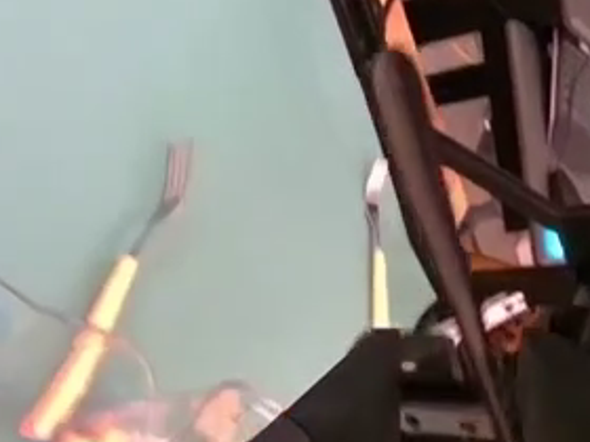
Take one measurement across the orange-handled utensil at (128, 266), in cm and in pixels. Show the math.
True size: about 20.4 cm
Edges: (38, 438), (190, 152)
Size in pixels = sqrt((190 - 38)^2 + (438 - 152)^2) = 324 px
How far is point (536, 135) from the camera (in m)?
1.010
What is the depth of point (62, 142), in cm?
38.4
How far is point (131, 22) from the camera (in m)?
0.435
